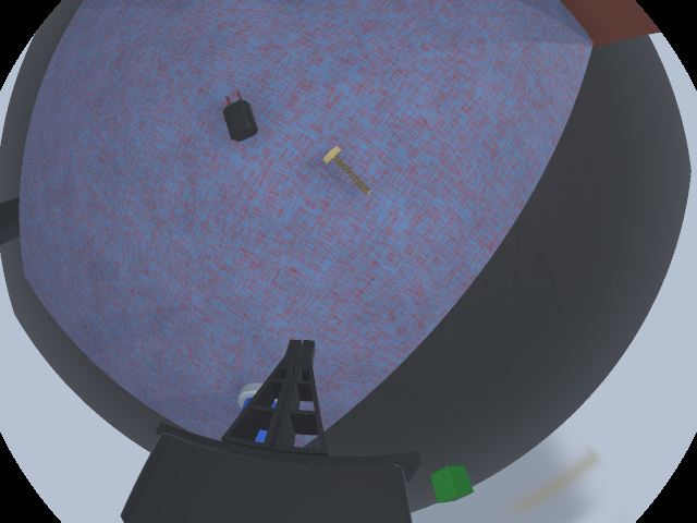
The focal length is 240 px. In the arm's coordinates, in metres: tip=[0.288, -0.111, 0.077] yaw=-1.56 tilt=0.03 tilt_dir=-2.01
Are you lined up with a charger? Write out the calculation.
Charger: at (240, 119)
Where the gripper would land: (318, 263)
Offset right in the image ≈ -0.070 m
Offset up in the image ≈ 0.154 m
Image right, in the arm's axes = (cos(yaw), sin(yaw)) = (cos(-1.56), sin(-1.56)) = (0.011, -1.000)
Image up, in the arm's axes = (-sin(yaw), cos(yaw)) = (1.000, 0.011)
Move = offset right * image right + offset up * image up = -0.070 * (0.011, -1.000) + 0.154 * (1.000, 0.011) = (0.153, 0.072) m
Goal = tip + move = (0.288, -0.111) + (0.153, 0.072) = (0.441, -0.039) m
Length of the move = sqrt(0.153^2 + 0.072^2) = 0.169 m
Lined up (within 0.02 m)? 0.169 >= 0.02, so no
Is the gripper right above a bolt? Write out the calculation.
Bolt: at (333, 156)
Where the gripper would land: (318, 263)
Offset right in the image ≈ 0.018 m
Offset up in the image ≈ 0.111 m
Image right, in the arm's axes = (cos(yaw), sin(yaw)) = (cos(-1.56), sin(-1.56)) = (0.011, -1.000)
Image up, in the arm's axes = (-sin(yaw), cos(yaw)) = (1.000, 0.011)
Move = offset right * image right + offset up * image up = 0.018 * (0.011, -1.000) + 0.111 * (1.000, 0.011) = (0.111, -0.017) m
Goal = tip + move = (0.288, -0.111) + (0.111, -0.017) = (0.399, -0.128) m
Length of the move = sqrt(0.111^2 + (-0.017)^2) = 0.112 m
Lined up (within 0.02 m)? 0.112 >= 0.02, so no
